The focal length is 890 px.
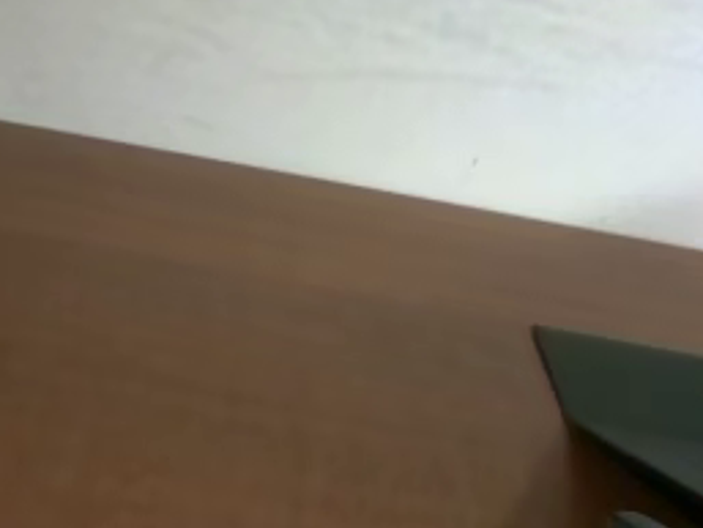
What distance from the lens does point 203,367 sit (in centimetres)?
41.6

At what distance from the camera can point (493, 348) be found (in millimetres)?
501

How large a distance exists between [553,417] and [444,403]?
55 mm

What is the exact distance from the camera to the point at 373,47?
1.954ft

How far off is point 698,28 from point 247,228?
1.019 ft

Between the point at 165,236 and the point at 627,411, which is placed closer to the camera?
the point at 627,411

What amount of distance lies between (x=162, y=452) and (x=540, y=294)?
0.949 ft

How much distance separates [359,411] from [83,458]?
13.4 centimetres

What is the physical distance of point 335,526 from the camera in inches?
13.78

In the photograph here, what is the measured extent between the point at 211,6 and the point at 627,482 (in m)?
0.369

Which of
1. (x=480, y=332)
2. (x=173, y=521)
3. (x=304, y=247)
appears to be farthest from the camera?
(x=304, y=247)

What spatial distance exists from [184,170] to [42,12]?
0.143 metres

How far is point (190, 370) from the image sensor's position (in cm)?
41.1

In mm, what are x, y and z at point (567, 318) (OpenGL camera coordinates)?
(121, -31, -550)

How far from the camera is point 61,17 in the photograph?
567 mm

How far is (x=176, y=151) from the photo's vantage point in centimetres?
62.1

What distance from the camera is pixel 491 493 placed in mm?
395

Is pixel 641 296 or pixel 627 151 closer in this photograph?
pixel 641 296

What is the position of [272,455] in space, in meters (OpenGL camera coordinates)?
(-0.035, -0.080, -0.375)

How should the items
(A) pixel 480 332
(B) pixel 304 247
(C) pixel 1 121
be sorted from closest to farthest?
1. (A) pixel 480 332
2. (B) pixel 304 247
3. (C) pixel 1 121

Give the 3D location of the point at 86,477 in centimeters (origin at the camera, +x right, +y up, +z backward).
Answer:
(-10.3, -8.3, -33.3)

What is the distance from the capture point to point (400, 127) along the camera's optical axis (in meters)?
0.624

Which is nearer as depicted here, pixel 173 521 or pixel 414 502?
pixel 173 521
